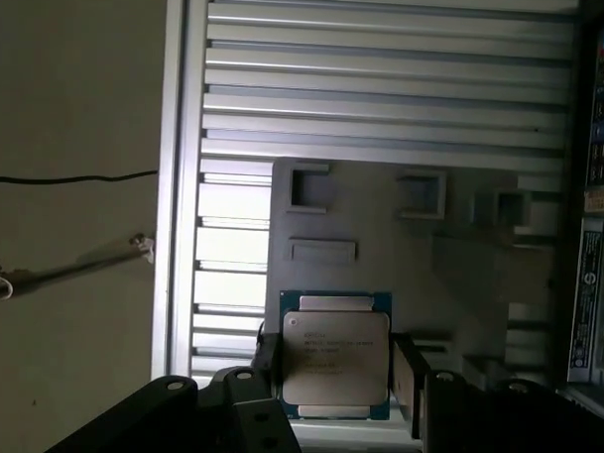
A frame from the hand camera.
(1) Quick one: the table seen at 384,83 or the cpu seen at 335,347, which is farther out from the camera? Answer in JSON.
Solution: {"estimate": "table"}
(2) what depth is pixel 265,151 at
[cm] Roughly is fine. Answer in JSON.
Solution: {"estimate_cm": 35}
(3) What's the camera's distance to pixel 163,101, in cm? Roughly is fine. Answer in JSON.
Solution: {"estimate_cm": 35}
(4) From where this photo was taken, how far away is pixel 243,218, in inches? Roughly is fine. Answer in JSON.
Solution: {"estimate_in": 14}
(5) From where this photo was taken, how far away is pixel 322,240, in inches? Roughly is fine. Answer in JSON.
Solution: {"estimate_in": 14}
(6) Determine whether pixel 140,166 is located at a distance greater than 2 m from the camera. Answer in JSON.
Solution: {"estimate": false}
